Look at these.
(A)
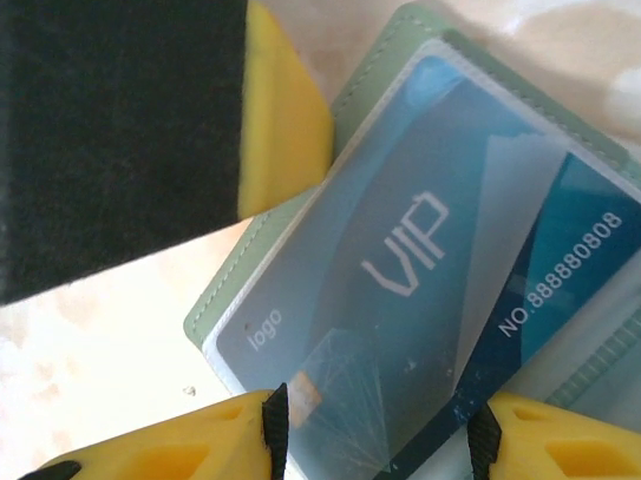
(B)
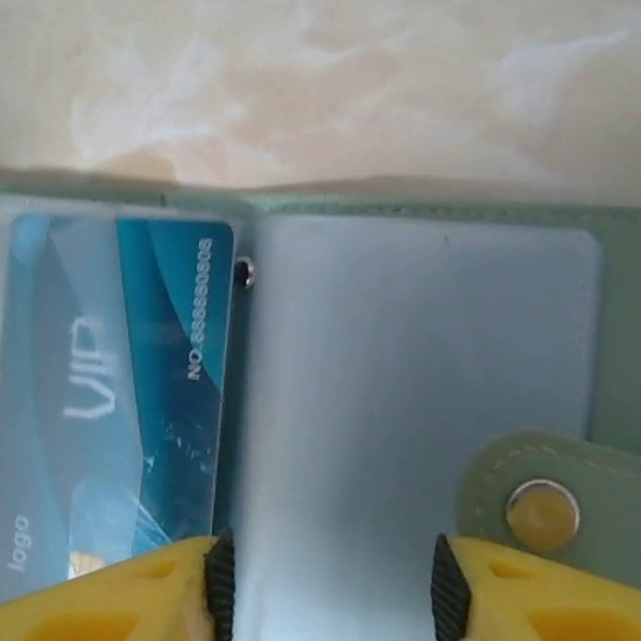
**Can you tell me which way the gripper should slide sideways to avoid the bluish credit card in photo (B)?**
right

